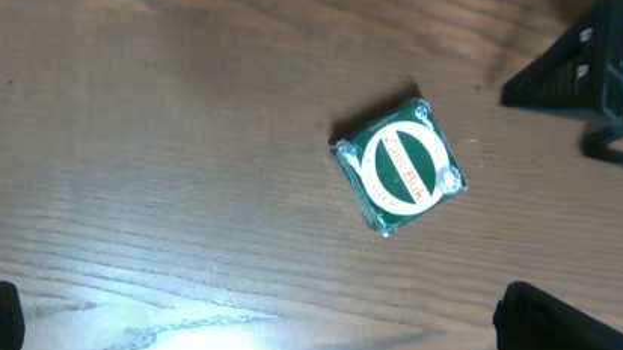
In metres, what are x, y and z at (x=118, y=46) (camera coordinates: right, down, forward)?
(-0.118, -0.079, 0.285)

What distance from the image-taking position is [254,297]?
314mm

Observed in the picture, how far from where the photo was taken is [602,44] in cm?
25.0

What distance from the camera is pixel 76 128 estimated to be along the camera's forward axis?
0.929ft

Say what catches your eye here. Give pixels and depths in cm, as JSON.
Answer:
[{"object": "packet", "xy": [400, 162], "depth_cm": 29.7}]

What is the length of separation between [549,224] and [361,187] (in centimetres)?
14.7

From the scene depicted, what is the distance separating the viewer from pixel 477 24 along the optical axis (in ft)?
1.100

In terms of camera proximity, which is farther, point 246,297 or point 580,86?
point 246,297

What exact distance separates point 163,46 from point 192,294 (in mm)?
156

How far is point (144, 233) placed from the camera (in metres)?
0.296

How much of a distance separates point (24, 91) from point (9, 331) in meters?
0.231

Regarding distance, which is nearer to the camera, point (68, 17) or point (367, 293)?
point (68, 17)

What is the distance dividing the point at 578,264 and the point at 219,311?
0.248m

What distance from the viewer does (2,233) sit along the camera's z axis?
27.8 centimetres

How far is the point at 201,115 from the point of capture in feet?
0.982

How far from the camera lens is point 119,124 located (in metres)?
0.289

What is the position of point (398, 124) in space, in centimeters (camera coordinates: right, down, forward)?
(5.0, -3.0, 29.3)

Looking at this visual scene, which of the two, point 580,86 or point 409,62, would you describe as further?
point 409,62
